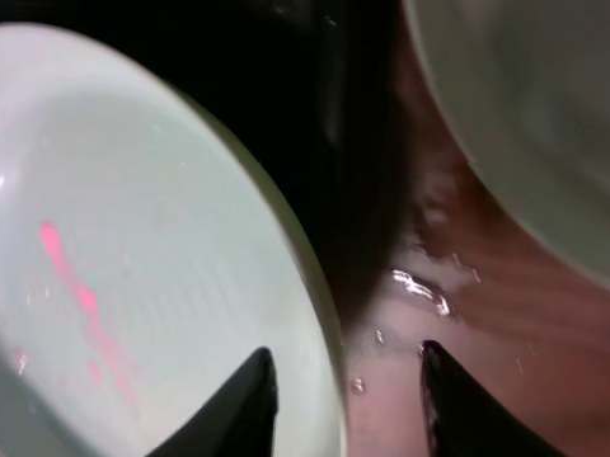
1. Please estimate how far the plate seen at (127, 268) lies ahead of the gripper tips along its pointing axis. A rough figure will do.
54 millimetres
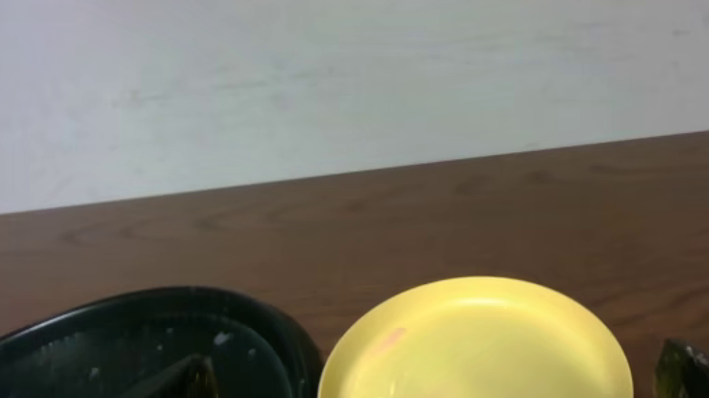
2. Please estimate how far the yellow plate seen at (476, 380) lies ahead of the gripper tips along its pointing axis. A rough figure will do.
149 millimetres
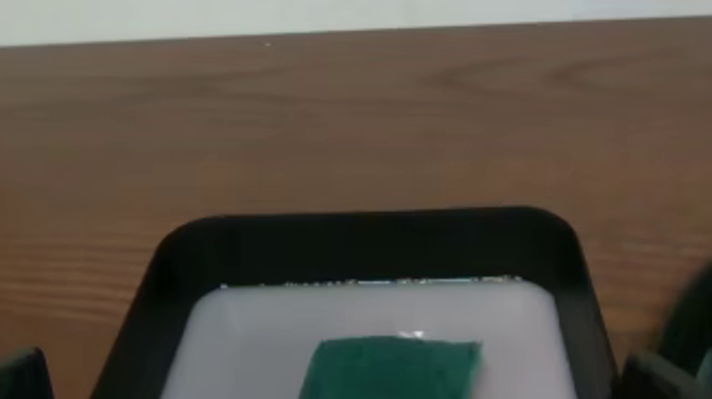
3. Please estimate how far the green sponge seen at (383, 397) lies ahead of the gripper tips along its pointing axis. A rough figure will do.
117 millimetres
